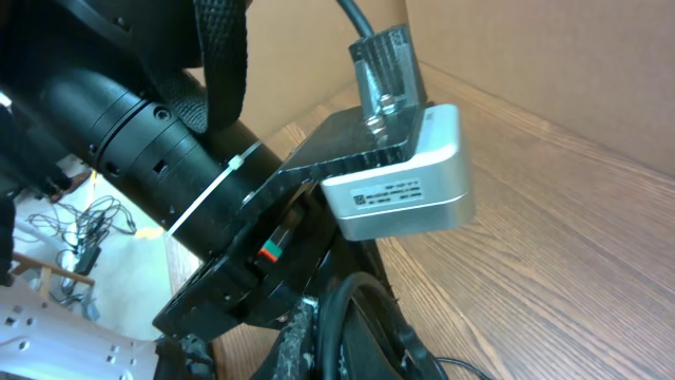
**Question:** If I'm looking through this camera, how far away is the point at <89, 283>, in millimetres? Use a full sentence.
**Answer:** Measured from the camera, the point at <89, 283> is 2146 millimetres away.

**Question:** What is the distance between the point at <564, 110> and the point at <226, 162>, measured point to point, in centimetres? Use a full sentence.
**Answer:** A string stretched from the point at <564, 110> to the point at <226, 162> would measure 67.5 centimetres.

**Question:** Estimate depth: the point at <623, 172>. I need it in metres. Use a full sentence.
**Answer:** The point at <623, 172> has a depth from the camera of 0.537 metres.

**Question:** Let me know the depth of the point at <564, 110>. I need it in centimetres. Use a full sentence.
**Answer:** From the lens, the point at <564, 110> is about 61.1 centimetres away.

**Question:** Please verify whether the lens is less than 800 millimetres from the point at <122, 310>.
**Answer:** No

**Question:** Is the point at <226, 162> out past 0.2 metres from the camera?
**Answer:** No

